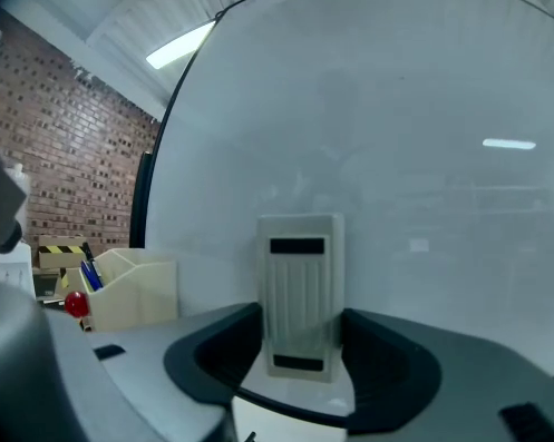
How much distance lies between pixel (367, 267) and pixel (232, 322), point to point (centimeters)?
8.3 centimeters

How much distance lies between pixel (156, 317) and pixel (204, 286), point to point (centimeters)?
6.3 centimeters

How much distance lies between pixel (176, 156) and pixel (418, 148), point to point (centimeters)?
27.5 centimeters

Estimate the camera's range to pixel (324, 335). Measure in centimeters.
7.9 centimeters

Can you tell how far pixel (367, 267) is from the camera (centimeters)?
9.5 centimeters

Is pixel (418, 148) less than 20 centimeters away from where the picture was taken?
Yes

